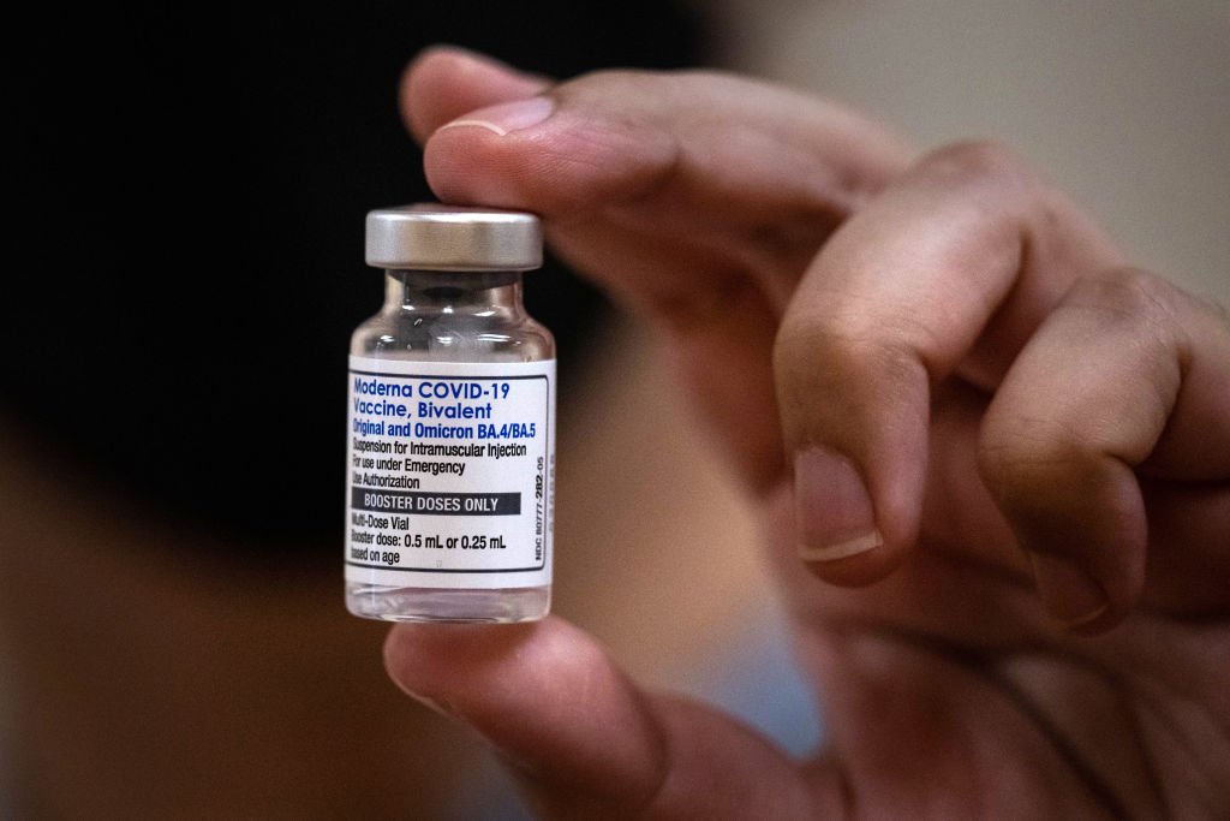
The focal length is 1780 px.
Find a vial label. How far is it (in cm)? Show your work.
Position in the image: (449, 474)
Edge pixels: (447, 587), (452, 363)
Size in the image = √((452 - 447)² + (587 - 363)²) = 224 px
True size ≈ 2.5 cm
Depth = focal length × true size / size in the image = 1780 × 2.5 / 224 = 19.9 cm
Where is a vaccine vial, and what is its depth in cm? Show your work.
Position in the image: (449, 422)
Edge pixels: (446, 618), (453, 208)
Size in the image = √((453 - 446)² + (618 - 208)²) = 410 px
True size ≈ 4.6 cm
Depth = focal length × true size / size in the image = 1780 × 4.6 / 410 = 20.0 cm
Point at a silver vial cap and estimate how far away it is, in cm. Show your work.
Position in the image: (453, 239)
Edge pixels: (366, 236), (542, 242)
Size in the image = √((542 - 366)² + (242 - 236)²) = 176 px
True size ≈ 2.0 cm
Depth = focal length × true size / size in the image = 1780 × 2.0 / 176 = 20.2 cm
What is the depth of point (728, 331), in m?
0.26
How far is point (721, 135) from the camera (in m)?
0.23
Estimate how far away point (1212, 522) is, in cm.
20.3
